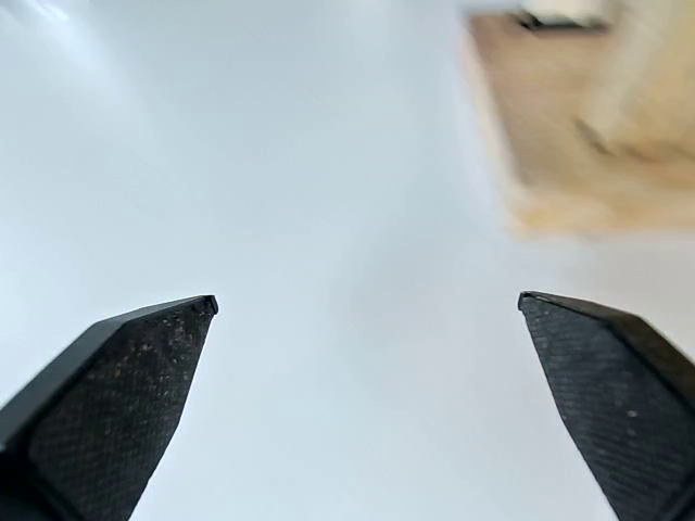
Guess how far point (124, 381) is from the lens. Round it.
0.06 metres.
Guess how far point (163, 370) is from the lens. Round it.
0.07 metres.
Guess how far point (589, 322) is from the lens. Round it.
0.07 metres.
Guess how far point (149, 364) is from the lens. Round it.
0.07 metres.
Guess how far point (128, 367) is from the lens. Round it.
0.06 metres.
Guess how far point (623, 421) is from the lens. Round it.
0.06 metres.
